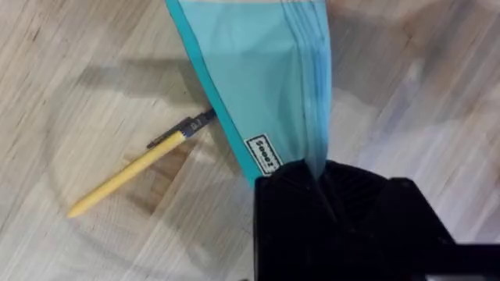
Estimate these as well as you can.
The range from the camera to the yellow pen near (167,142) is 0.236m.
